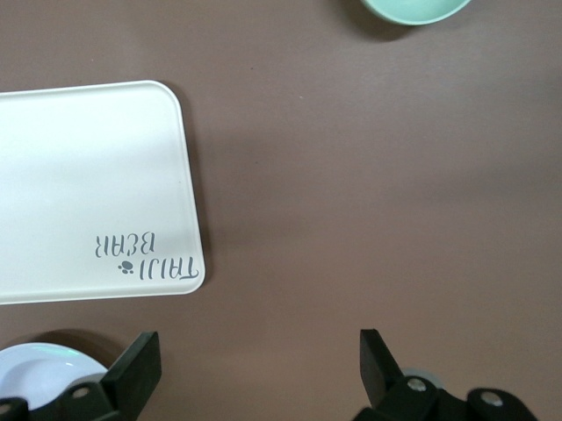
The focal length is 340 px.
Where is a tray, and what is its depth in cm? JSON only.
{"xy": [98, 215], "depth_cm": 43.1}
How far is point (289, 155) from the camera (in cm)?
40.4
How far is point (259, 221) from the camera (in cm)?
42.9
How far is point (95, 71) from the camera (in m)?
0.383
